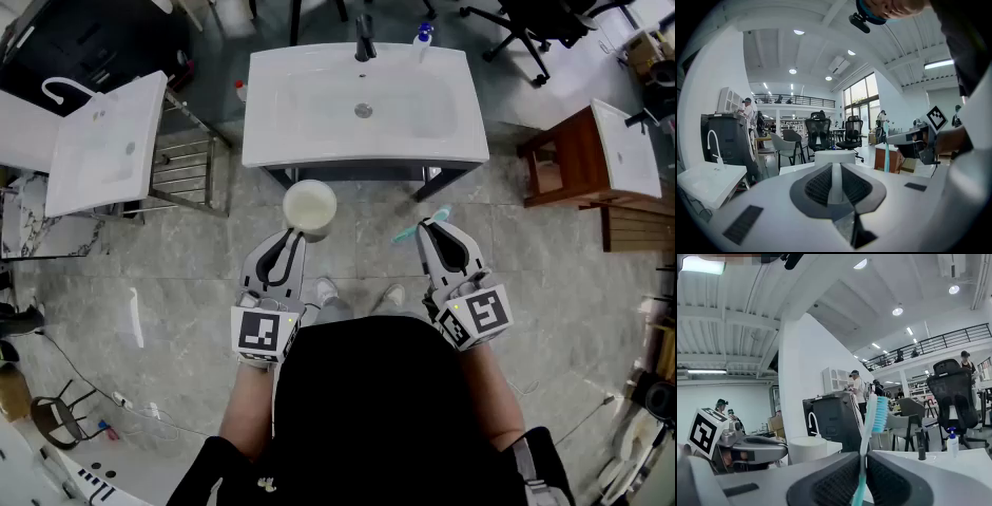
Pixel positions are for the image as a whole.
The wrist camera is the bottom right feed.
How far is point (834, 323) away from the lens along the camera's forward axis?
6.724 m

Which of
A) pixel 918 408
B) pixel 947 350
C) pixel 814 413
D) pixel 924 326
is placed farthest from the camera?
pixel 924 326

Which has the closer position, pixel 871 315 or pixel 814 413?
pixel 814 413

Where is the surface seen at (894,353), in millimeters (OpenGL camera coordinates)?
(3538, 1725, -6357)

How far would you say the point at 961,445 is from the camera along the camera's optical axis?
770mm

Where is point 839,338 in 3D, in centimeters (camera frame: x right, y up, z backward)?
(30.7, 264.2, -737.1)

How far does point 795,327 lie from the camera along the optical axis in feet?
6.156

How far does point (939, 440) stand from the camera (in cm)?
122.5

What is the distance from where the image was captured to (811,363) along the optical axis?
10.338 feet

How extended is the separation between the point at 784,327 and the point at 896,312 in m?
5.510

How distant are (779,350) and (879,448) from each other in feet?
7.532

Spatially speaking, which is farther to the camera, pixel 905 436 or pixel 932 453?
pixel 905 436

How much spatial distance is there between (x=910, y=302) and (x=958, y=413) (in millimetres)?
6579

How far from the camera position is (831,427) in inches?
58.05

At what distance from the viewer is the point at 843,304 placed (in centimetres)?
561.3

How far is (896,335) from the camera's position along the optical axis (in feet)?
19.939

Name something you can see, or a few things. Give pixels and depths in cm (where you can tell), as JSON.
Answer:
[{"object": "toothbrush", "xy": [871, 418]}, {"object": "counter", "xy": [959, 468], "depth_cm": 22.3}]

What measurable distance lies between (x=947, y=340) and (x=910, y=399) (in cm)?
565.0
